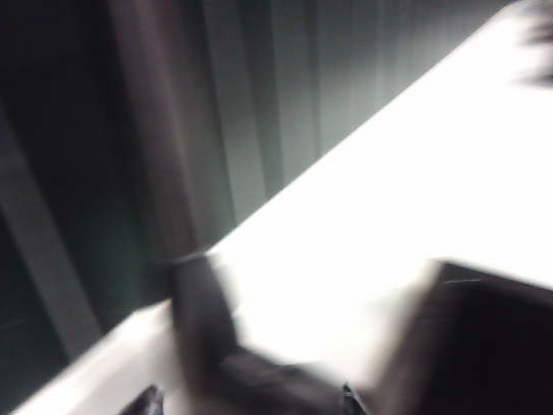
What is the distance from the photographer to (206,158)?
295mm

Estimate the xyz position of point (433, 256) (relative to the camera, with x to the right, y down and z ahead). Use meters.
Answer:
(0.136, 0.043, 0.392)

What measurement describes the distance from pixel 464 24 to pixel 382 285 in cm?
56.1

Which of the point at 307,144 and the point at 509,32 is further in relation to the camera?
the point at 509,32

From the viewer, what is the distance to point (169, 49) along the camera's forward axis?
9.95 inches

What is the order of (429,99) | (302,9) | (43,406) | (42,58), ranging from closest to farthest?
(42,58), (43,406), (302,9), (429,99)

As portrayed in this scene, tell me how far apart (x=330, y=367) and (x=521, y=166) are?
0.373 m

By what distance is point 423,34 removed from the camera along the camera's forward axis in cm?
59.0

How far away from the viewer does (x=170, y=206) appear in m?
0.278

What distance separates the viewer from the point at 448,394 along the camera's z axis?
0.327 meters

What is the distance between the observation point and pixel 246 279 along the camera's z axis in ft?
1.127

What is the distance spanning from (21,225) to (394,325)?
241 millimetres

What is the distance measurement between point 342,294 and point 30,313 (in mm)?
220

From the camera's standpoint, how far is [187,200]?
288 millimetres

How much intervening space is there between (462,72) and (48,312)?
2.428ft

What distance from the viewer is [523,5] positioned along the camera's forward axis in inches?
43.56

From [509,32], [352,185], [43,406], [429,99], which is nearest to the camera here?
[43,406]

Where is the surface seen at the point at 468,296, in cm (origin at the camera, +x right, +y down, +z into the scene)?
(15.2, 7.1, 35.8)

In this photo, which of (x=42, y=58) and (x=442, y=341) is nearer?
(x=42, y=58)

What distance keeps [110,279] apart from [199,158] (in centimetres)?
9.1

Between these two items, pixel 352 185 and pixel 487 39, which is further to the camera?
pixel 487 39

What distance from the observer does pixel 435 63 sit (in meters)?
0.659

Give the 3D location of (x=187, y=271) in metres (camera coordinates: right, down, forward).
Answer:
(-0.034, 0.024, 0.175)
